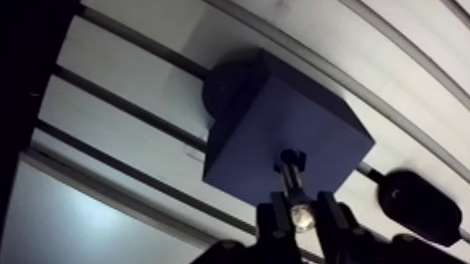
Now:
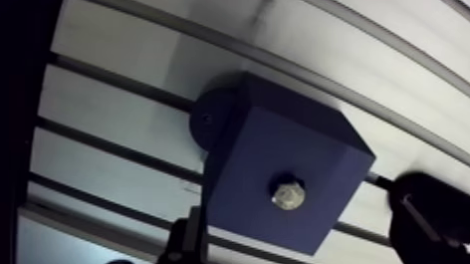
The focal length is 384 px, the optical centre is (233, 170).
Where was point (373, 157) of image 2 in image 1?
[372, 143]
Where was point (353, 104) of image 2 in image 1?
[358, 96]
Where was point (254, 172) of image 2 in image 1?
[262, 141]
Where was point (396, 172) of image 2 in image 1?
[388, 168]
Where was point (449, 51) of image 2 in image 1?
[454, 61]
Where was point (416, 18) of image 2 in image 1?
[428, 26]
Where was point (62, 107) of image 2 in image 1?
[81, 58]
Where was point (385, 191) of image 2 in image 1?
[376, 184]
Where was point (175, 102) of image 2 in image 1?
[191, 68]
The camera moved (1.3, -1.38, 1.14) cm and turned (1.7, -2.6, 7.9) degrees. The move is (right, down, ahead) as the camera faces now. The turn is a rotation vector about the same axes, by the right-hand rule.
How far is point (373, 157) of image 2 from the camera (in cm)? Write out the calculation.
In image 1: (372, 143)
Lens distortion: too large to triangulate
Depth by eye ≈ 19.8 cm
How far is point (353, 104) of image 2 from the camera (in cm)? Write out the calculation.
In image 1: (358, 96)
Lens distortion: too large to triangulate
Depth by eye ≈ 26.2 cm
